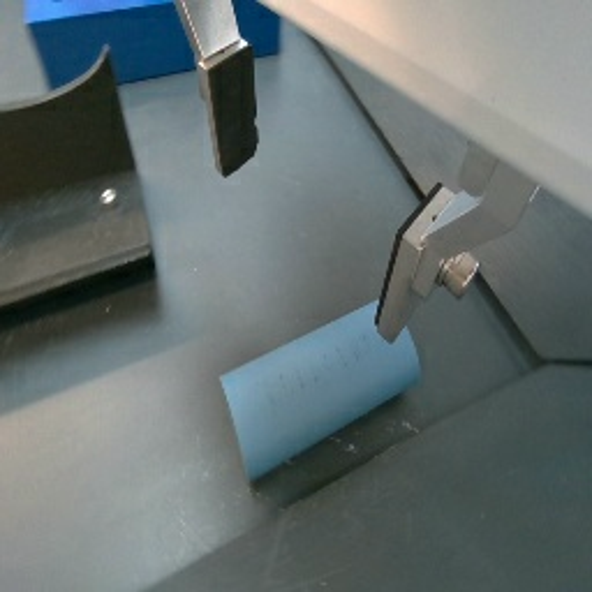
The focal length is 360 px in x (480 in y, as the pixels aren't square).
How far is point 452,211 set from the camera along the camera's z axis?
0.101 metres

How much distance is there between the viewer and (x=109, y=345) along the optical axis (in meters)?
0.214

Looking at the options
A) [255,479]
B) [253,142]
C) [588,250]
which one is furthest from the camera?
[588,250]

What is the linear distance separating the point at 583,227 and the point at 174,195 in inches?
10.67

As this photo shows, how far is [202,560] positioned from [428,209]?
0.139 metres

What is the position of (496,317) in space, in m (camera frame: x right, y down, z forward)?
(0.138, 0.011, 0.239)

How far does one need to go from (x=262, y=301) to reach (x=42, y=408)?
0.428 feet

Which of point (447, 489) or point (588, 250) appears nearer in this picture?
point (447, 489)

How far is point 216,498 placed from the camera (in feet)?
0.583

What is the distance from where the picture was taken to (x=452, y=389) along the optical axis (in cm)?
21.3

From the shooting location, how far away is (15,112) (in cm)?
22.5

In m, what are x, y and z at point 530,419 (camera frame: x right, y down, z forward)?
(0.117, 0.045, 0.174)

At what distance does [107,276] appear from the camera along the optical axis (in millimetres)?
235

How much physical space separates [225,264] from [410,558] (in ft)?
0.563

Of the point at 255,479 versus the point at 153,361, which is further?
the point at 153,361

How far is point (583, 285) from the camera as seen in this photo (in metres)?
0.205

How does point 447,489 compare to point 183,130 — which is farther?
point 183,130

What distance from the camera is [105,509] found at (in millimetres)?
172

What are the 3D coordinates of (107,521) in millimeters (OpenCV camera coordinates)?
(-86, 80, 170)

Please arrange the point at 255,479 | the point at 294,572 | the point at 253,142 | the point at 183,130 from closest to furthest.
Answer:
the point at 294,572
the point at 253,142
the point at 255,479
the point at 183,130

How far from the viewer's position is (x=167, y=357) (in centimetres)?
21.2

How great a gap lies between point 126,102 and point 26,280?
0.169 meters

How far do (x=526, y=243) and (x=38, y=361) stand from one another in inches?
11.88
